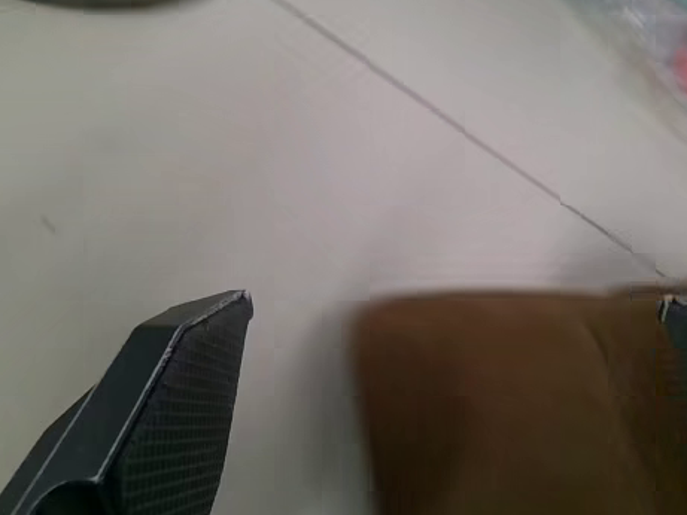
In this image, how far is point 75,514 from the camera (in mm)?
57

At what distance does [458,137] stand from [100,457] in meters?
0.26

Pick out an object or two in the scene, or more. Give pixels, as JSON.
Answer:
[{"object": "brim", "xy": [491, 427]}]

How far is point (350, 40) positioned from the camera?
294 millimetres

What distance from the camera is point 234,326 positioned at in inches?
3.72

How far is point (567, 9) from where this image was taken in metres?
0.43

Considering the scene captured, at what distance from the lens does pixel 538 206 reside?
29.3 cm

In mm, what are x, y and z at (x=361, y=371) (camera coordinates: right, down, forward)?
(5, 29, 147)

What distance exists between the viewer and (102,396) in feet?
0.22

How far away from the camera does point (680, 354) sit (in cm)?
9.4

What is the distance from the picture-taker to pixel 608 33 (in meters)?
0.40

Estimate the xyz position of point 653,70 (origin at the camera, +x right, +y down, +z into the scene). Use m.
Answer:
(0.214, -0.129, 0.399)
